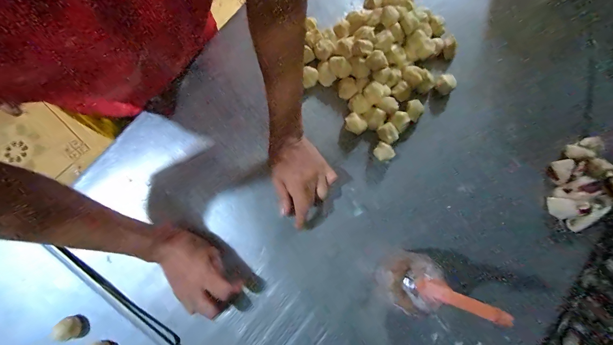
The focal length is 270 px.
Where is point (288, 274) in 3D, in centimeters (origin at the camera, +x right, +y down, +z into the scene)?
(-3.2, 17.7, 45.9)

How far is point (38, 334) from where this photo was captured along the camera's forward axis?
42.4cm

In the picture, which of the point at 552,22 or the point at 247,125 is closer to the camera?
the point at 247,125

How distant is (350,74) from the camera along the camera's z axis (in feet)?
1.664

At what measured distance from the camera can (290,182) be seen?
0.434m

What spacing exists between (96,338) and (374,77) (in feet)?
2.103

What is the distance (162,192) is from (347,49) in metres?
0.422

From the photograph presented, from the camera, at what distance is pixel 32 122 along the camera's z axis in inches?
47.87

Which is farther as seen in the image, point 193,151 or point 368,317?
point 193,151

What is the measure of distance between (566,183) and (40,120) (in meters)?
1.885

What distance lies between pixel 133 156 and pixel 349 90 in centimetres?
41.4

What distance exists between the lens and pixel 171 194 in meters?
0.465

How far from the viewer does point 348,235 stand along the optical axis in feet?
1.549

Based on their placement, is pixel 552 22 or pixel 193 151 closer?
pixel 193 151

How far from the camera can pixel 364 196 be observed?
0.481 m

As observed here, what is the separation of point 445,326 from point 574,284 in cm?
22.8

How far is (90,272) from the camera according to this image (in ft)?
1.440

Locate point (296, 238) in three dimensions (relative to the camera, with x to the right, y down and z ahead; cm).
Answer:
(-1.8, 11.9, 48.1)

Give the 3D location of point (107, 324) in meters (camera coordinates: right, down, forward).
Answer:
(-0.321, 0.245, 0.429)

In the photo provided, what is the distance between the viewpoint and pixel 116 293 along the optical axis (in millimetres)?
434

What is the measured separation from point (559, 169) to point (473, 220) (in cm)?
16.9
